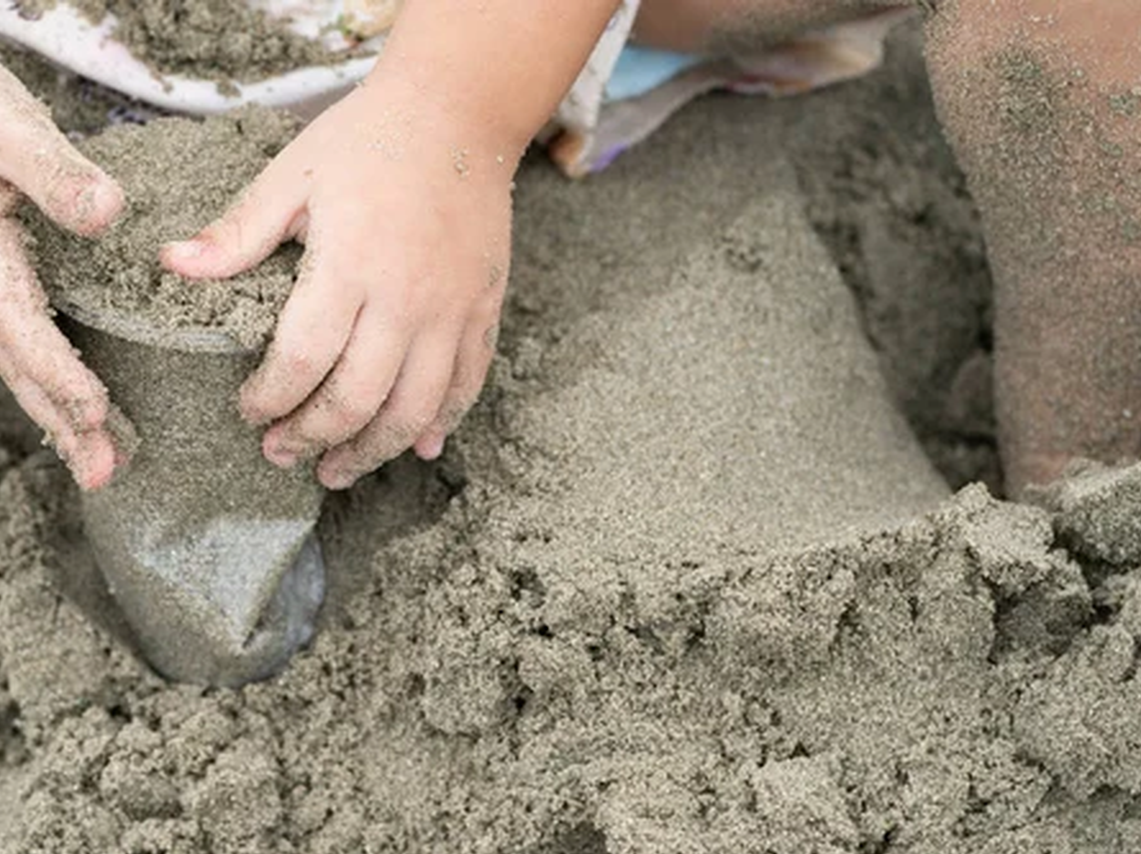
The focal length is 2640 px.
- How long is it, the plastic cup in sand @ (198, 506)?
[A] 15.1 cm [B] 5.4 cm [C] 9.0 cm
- C
